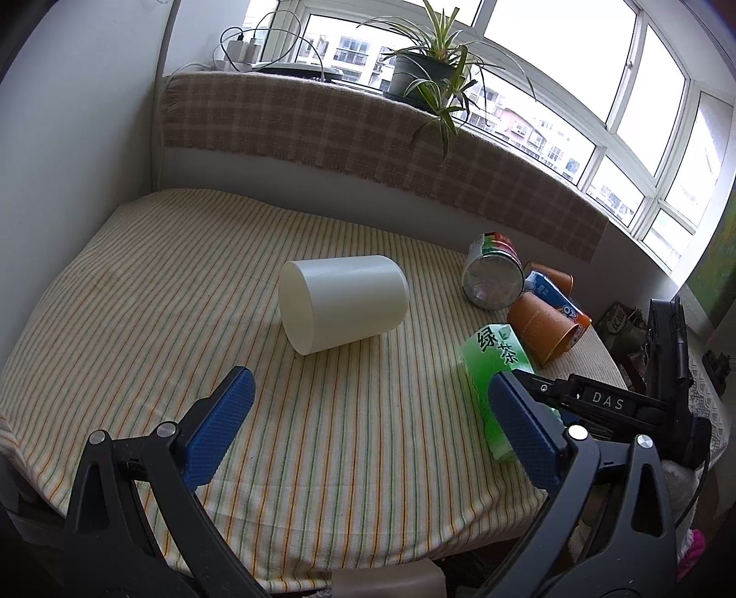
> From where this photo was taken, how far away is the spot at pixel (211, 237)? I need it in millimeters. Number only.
297
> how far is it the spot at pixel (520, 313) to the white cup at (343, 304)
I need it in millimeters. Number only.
240
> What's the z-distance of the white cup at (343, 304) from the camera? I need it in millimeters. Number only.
198
